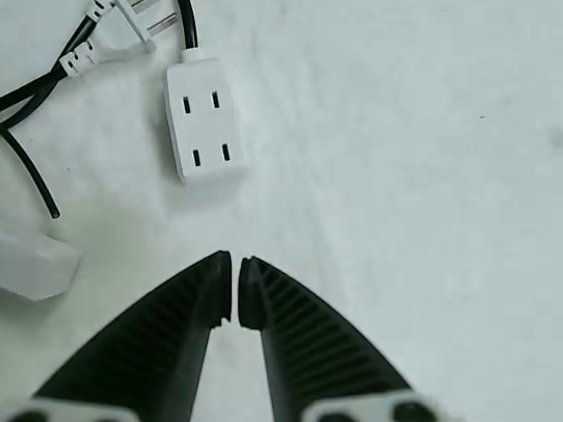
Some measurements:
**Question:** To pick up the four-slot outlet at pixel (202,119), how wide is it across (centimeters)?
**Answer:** 2.7 centimeters, roughly.

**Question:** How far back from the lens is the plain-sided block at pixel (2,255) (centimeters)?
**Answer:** The depth is 18.7 centimeters.

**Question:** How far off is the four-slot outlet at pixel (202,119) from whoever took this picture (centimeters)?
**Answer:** Roughly 18.9 centimeters from the viewpoint.

